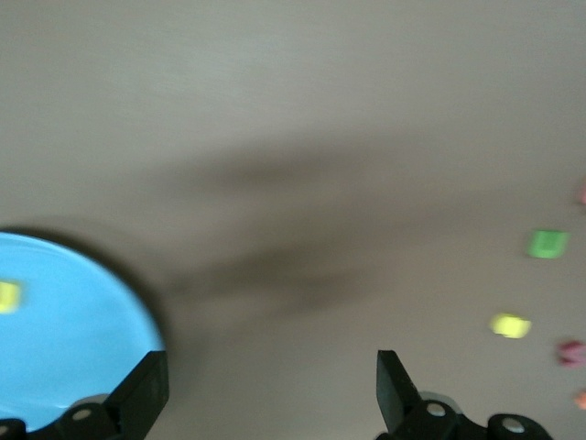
What's the horizontal offset of the blue plate at column 76, row 329 from the tool tip in this view? Roughly is fine.
16 centimeters left
How much does the wrist need to advance for the fingertips to be even with the blue plate at column 76, row 329? Roughly is fine.
10 centimeters
